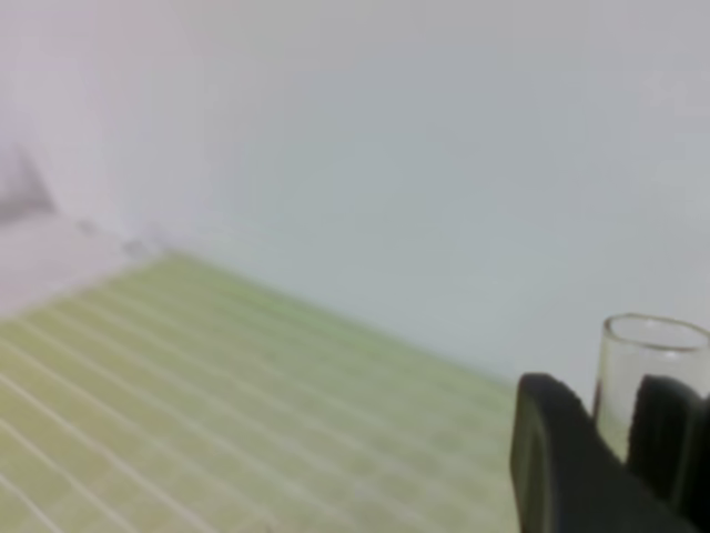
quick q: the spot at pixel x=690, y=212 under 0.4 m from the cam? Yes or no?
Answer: no
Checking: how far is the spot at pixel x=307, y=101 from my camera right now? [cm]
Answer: Around 81.0 cm.
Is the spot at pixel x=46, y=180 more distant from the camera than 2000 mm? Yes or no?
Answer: no
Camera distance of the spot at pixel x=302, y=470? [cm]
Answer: I'd estimate 62.0 cm.
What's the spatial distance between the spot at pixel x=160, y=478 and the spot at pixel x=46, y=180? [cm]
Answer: My estimate is 91.2 cm.
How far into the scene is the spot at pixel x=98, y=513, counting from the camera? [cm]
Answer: The spot at pixel x=98, y=513 sits about 57.3 cm away.
